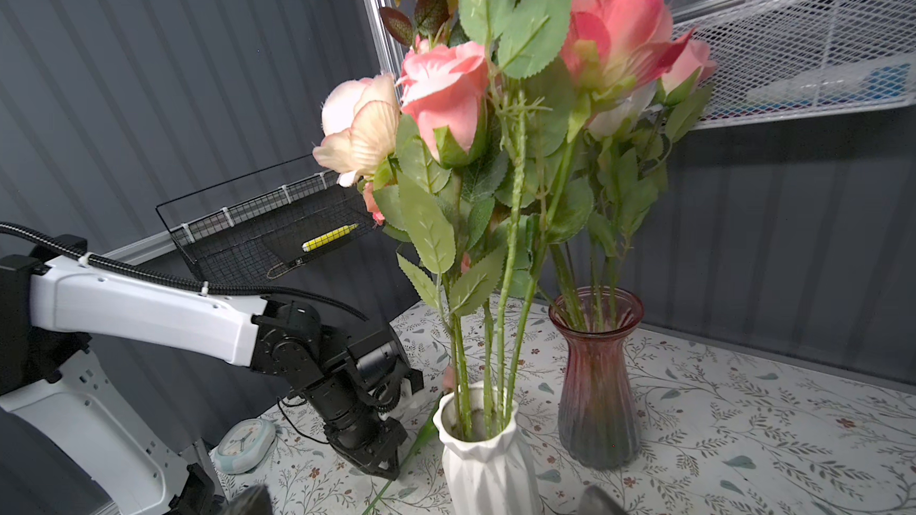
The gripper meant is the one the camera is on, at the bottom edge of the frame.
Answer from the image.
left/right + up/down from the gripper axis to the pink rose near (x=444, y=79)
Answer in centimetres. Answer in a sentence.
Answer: The gripper should go 1.3 centimetres to the right and 10.2 centimetres up.
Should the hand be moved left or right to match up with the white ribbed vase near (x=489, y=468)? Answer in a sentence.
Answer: For alignment with the white ribbed vase near (x=489, y=468), the direction of travel is right.
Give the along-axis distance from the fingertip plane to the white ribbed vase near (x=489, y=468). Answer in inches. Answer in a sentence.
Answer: Along the gripper's pointing direction, the white ribbed vase near (x=489, y=468) lies ahead of the fingertips by 5.2 inches.
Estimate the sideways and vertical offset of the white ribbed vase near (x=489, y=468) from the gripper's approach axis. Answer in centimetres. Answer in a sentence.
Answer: Move the gripper 5.4 centimetres to the right and 14.6 centimetres down.
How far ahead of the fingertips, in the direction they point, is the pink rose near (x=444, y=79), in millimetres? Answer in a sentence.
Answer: In the pointing direction, the distance still to close between the jaws and the pink rose near (x=444, y=79) is 149 millimetres.
